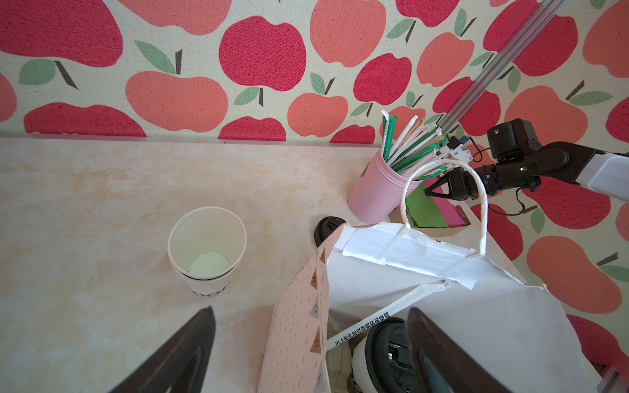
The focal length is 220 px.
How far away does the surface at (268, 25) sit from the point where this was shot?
403 mm

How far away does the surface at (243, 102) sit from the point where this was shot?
492 mm

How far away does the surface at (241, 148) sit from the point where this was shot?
550 mm

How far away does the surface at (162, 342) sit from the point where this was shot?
296 mm

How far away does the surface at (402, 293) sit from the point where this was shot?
271 mm

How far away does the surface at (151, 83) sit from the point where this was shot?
408 mm

